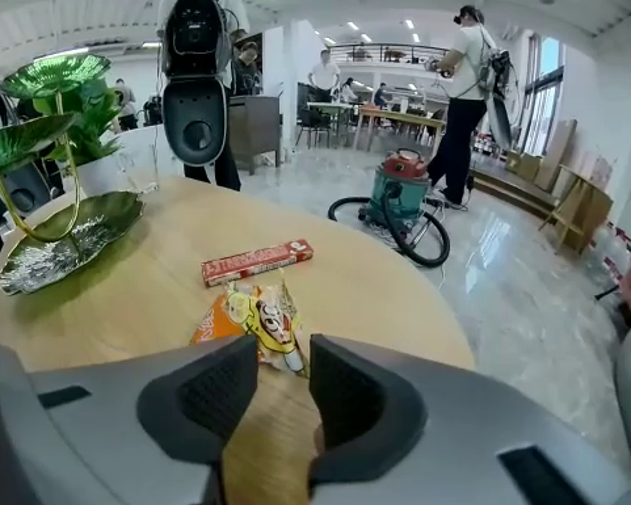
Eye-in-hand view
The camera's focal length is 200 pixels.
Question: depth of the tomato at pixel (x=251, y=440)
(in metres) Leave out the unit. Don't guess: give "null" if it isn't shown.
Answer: null

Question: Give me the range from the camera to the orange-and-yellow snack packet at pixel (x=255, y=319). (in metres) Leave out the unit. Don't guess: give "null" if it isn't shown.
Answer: 0.135

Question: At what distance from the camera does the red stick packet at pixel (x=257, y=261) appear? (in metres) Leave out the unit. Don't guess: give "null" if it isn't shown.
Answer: 0.195

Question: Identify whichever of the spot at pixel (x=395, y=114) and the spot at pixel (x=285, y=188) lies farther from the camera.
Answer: spot at pixel (x=395, y=114)

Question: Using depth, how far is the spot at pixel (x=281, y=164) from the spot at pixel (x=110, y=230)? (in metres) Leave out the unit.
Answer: 2.266

